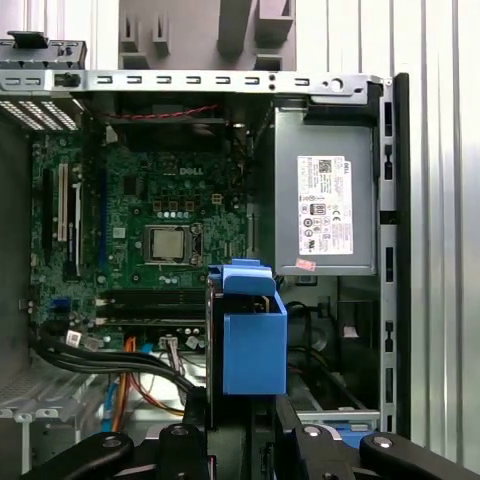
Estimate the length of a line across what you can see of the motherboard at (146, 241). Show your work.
True size ≈ 24.0 cm
Edge pixels: (32, 240), (246, 243)
Apparent size = √((246 - 32)² + (243 - 240)²) = 214 px
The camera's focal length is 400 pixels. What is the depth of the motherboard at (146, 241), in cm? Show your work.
Distance = focal length · true size / apparent size = 400 · 24.0 / 214 = 44.9 cm
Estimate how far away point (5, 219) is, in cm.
39.1
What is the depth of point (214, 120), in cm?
30.8
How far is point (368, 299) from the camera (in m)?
0.317
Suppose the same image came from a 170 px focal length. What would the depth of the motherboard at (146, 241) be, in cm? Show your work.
Distance = focal length · true size / apparent size = 170 · 24.0 / 214 = 19.1 cm
